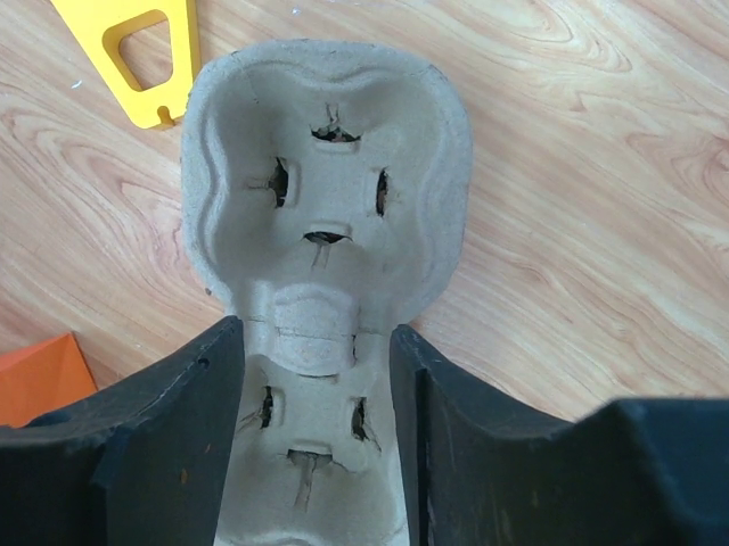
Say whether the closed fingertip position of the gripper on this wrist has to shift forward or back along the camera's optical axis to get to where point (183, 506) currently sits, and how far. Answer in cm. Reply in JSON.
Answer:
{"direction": "back", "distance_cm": 5.7}

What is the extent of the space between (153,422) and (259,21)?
22.7 cm

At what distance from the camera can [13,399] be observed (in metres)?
0.231

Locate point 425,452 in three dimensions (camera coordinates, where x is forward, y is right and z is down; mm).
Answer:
(87, 11, 32)

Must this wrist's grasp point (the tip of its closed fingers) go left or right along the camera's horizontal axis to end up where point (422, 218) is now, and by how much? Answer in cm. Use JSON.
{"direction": "right", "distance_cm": 3.6}

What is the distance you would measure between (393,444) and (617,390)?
0.475 ft

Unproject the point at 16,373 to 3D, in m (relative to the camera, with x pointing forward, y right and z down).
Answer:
(0.236, -0.176, 0.051)

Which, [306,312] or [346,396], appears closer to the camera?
[306,312]

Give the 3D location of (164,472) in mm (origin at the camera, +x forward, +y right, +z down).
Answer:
(81, -34, 34)

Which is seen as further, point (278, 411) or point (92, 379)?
point (92, 379)

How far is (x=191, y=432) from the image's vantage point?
0.096 m

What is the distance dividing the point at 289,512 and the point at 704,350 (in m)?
0.227

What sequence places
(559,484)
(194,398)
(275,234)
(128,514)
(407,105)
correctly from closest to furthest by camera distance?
(559,484)
(128,514)
(194,398)
(407,105)
(275,234)

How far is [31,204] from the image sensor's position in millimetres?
268

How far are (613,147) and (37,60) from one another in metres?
0.306

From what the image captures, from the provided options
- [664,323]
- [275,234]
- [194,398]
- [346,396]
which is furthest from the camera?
[664,323]

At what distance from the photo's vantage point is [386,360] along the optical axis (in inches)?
7.65

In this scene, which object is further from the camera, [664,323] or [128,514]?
[664,323]

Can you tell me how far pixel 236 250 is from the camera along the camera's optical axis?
0.639 feet

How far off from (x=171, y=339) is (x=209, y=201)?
0.431ft

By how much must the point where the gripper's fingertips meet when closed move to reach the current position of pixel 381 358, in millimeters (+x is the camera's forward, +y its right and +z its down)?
(45, 21, 17)

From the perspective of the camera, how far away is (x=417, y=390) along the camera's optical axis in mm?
95

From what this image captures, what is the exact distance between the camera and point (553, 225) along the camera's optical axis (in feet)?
0.845

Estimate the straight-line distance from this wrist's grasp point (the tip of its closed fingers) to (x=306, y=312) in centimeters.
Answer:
3.8

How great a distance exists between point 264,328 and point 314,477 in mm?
89

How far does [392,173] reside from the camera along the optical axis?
0.693ft

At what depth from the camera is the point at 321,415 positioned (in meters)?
0.239
